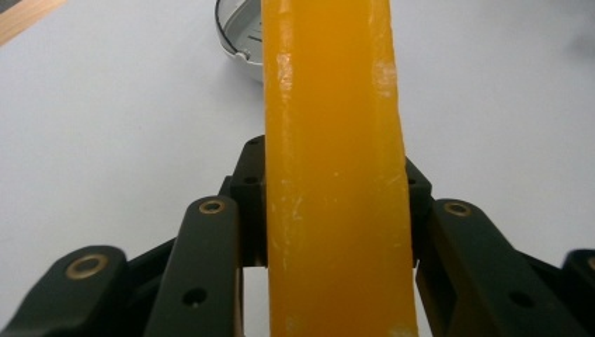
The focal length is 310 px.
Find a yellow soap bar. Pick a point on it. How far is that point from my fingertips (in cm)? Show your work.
Where the fingertips would meet: at (311, 155), depth ≈ 10.8 cm
Yellow soap bar: at (337, 197), depth ≈ 7.2 cm
Ahead = object depth - fingertip depth = 7.2 - 10.8 = -3.6 cm
Right of the fingertips ≈ 0.5 cm
Down from the fingertips ≈ 1.1 cm
Straight-line distance = sqrt(ahead^2 + right^2 + down^2) = sqrt((-3.6)^2 + 0.5^2 + 1.1^2) = 3.8 cm
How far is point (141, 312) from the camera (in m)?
0.064
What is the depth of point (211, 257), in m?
0.061
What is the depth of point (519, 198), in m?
0.231
